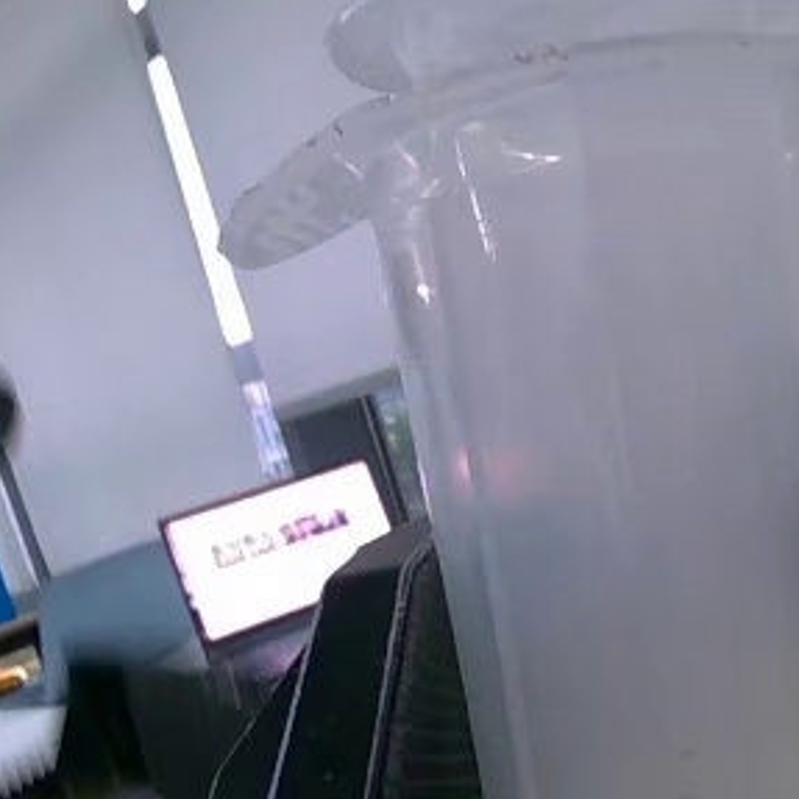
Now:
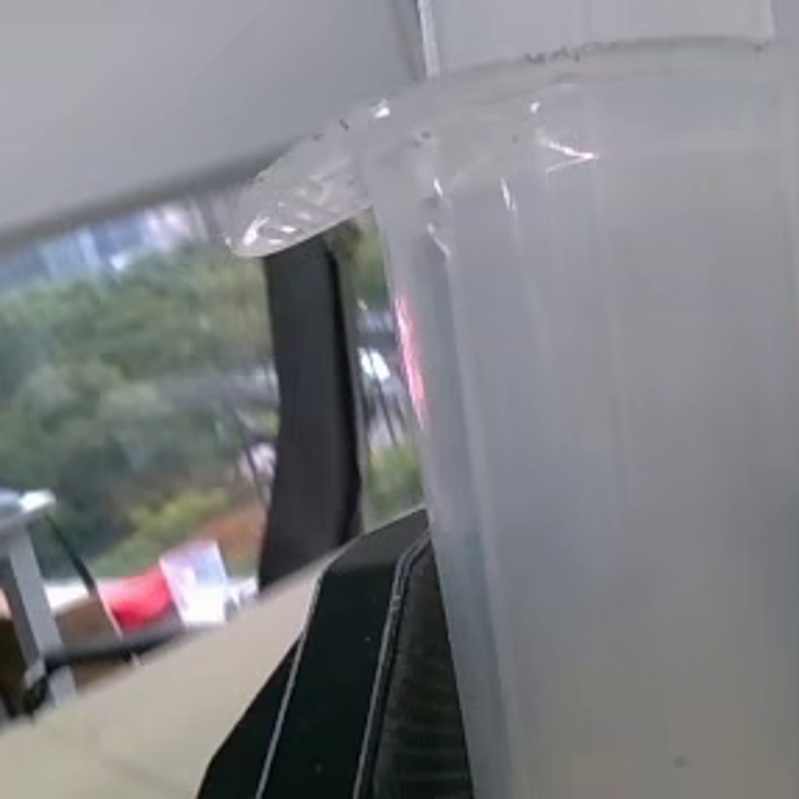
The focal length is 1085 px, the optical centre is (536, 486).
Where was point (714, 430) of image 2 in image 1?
moved
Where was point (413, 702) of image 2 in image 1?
on the gripper
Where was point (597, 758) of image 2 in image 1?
moved
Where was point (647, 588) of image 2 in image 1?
moved
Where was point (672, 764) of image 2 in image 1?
moved
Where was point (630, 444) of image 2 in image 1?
moved
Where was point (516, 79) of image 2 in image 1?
moved
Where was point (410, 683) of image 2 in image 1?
on the gripper
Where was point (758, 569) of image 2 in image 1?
moved
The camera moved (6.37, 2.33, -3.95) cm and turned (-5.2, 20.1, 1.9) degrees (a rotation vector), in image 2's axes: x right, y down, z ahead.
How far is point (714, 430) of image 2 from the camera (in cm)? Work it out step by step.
In image 1: it moved, so can't triangulate
Depth by eye ≈ 7.5 cm
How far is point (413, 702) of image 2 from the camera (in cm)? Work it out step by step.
In image 1: it moves with the camera, so can't triangulate
Depth by eye ≈ 7.3 cm
